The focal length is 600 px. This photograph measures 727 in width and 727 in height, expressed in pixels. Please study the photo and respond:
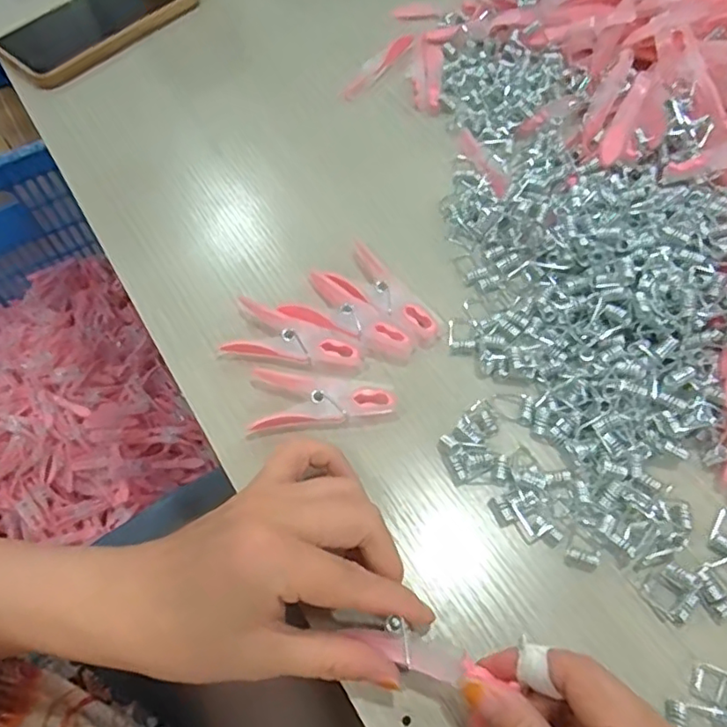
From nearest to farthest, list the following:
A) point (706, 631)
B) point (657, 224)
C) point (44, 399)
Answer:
point (706, 631) → point (657, 224) → point (44, 399)

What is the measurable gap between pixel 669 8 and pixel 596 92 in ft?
0.279

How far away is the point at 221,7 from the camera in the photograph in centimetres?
51.6

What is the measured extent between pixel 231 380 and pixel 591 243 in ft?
0.722

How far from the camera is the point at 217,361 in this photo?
0.341m

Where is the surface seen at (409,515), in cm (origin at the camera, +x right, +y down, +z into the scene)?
(2.3, 7.5, 29.6)

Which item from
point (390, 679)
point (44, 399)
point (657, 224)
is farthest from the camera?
point (44, 399)

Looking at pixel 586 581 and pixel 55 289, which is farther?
pixel 55 289

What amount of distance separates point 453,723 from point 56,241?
1038 millimetres

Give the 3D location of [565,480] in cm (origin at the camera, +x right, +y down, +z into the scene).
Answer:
(10.1, 5.8, 29.9)

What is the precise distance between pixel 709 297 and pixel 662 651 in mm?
183

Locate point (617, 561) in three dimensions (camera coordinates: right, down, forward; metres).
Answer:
(0.120, 0.094, 0.284)

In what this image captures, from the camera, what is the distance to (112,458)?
0.819m

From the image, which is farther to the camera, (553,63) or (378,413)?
(553,63)

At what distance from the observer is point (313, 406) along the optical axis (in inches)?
12.44

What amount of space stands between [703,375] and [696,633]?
129 millimetres

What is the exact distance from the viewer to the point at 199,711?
0.406 meters

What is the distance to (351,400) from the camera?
318 millimetres

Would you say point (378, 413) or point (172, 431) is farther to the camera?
point (172, 431)

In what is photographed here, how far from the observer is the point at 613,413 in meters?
0.302

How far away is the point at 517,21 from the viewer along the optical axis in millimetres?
451

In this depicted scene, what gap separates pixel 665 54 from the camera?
41.3 cm

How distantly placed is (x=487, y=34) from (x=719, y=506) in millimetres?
371
